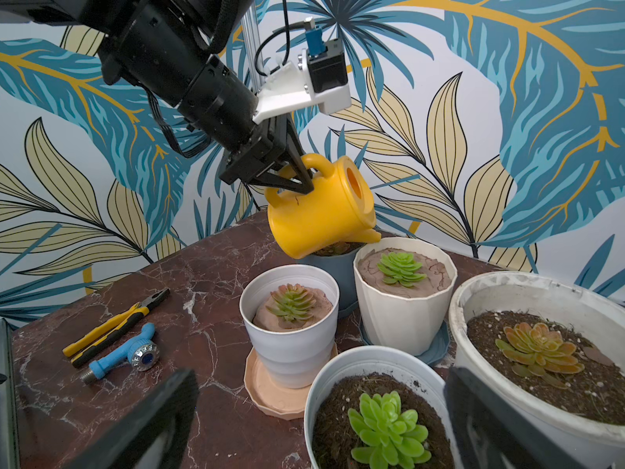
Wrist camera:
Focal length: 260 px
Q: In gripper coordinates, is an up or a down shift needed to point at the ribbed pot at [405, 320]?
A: down
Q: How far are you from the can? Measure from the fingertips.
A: roughly 23.8 centimetres
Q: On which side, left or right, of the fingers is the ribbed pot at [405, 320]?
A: right
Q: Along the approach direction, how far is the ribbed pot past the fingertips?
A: roughly 18.5 centimetres
